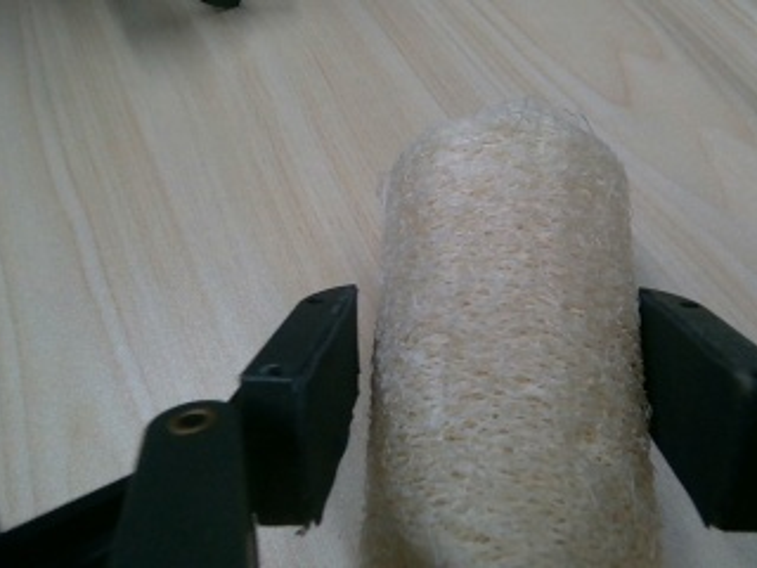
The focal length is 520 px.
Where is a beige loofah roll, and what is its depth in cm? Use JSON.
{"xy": [512, 479], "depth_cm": 6.0}
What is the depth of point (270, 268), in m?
0.135
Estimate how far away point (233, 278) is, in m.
0.135
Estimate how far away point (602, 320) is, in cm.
7.0
